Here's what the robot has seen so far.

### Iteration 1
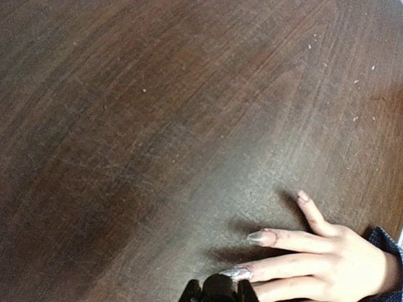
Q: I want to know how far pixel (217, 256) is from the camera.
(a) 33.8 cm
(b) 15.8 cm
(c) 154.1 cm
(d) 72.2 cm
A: b
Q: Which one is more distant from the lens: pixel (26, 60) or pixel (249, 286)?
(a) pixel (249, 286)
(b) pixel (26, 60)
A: b

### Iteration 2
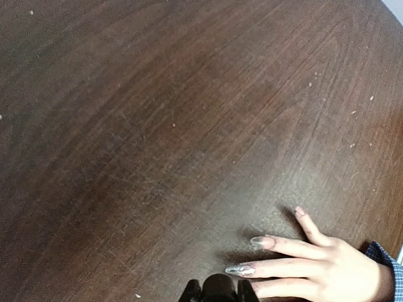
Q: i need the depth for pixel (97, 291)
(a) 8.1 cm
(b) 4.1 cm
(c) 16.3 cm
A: c
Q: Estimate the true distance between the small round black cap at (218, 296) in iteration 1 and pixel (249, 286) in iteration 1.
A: 1.5 cm
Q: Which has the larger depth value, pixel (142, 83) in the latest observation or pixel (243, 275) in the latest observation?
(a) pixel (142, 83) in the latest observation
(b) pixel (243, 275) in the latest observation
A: a

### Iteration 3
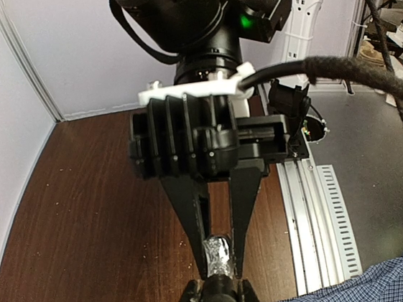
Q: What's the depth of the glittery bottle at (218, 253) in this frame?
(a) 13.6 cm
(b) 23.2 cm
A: a

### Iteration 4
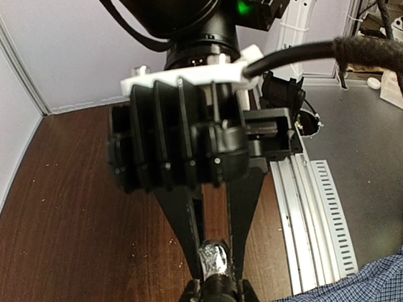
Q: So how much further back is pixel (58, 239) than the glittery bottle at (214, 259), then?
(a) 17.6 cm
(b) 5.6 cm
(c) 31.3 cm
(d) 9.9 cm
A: c
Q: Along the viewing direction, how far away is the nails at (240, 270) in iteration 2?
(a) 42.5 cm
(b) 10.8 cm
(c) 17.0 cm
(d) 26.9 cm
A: c
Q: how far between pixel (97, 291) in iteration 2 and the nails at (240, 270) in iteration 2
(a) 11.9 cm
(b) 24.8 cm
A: a
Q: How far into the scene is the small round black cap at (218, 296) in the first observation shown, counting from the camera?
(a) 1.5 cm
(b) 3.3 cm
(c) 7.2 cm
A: c
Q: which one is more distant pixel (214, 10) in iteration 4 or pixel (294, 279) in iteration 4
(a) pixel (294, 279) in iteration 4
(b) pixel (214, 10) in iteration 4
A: a
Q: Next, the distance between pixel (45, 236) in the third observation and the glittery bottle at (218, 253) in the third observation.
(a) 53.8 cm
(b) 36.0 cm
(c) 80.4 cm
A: a
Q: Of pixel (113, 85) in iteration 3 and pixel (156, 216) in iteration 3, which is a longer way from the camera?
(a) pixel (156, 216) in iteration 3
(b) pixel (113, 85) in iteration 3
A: b
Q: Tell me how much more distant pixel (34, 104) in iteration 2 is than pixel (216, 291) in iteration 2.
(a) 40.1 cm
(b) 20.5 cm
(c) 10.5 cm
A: c
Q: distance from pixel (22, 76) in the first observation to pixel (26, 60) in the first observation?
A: 1.2 cm
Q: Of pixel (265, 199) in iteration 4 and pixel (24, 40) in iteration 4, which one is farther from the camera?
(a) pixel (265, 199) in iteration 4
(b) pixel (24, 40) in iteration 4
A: b
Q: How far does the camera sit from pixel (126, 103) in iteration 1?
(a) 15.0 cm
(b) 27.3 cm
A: a
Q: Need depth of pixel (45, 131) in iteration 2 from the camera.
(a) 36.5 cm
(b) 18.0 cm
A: b
